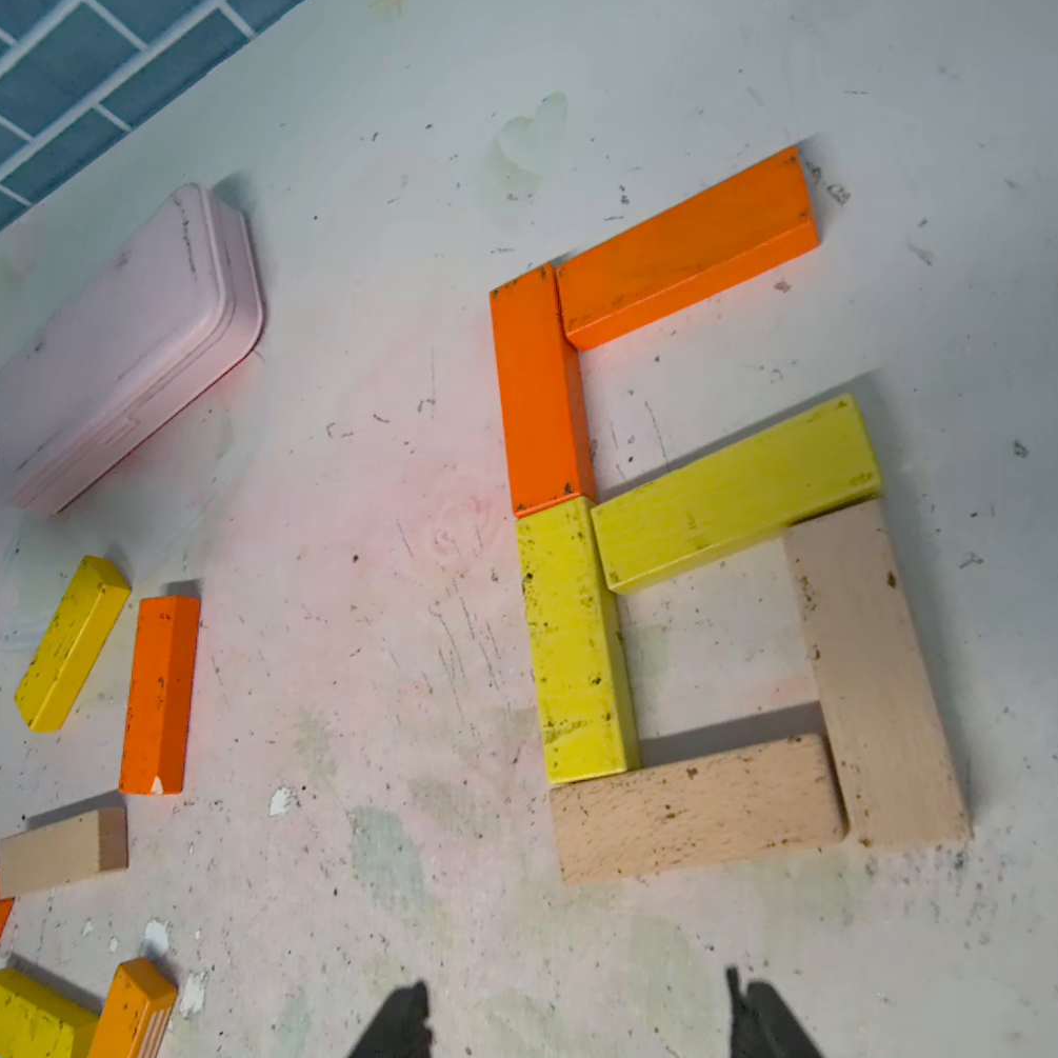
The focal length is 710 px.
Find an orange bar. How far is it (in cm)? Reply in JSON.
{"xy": [744, 224], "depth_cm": 23.6}
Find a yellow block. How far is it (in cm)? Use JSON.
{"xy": [800, 470], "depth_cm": 21.6}
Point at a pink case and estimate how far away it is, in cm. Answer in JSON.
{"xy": [162, 320], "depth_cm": 35.5}
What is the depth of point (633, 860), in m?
0.22
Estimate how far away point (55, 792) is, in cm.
39.6
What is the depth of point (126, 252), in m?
0.38
